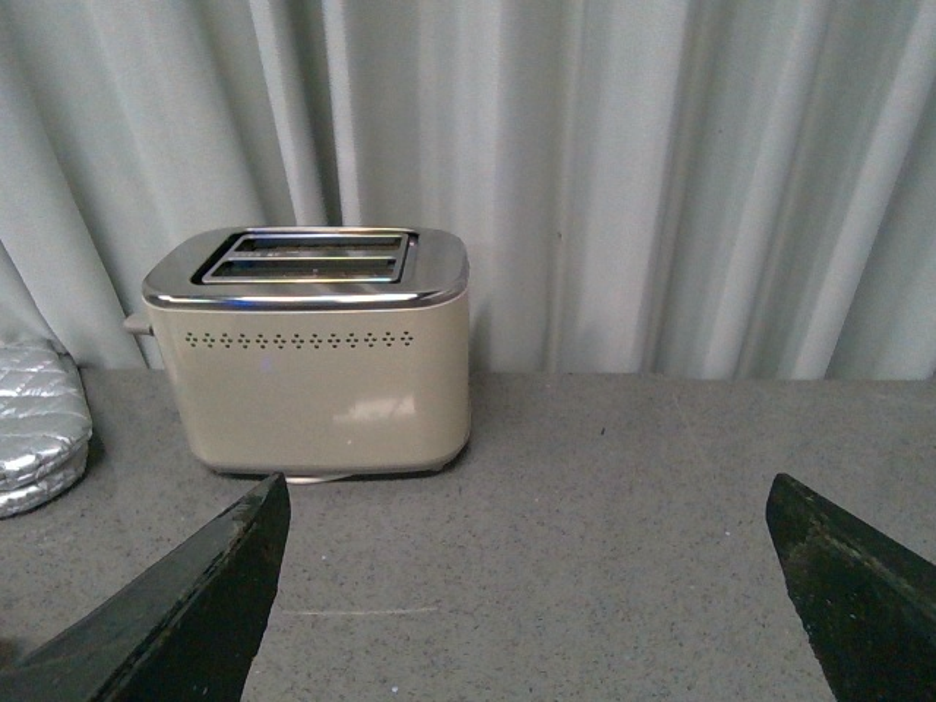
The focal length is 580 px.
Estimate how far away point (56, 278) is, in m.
0.609
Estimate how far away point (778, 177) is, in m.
0.549
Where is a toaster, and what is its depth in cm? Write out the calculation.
Location: (313, 344)
Opposite edges: (163, 353), (467, 353)
Size in the image = 467 - 163 = 304 px
Physical size: about 23.5 cm
Distance from the camera = focal length * physical size / size in the image = 580 * 23.5 / 304 = 44.8 cm
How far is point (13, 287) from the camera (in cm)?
62.6
